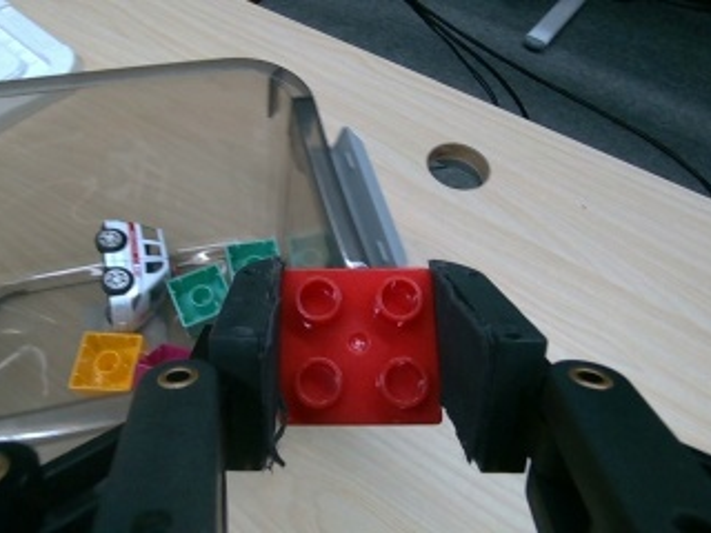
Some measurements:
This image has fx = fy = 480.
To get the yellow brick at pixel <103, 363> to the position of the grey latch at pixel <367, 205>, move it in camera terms 13.9 cm right, 8.0 cm up and 4.7 cm back.
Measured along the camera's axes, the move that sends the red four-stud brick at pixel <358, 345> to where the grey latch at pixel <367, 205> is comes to 1.5 cm right, 4.3 cm up and 11.9 cm forward.
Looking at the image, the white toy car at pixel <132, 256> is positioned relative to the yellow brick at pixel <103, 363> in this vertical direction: up.
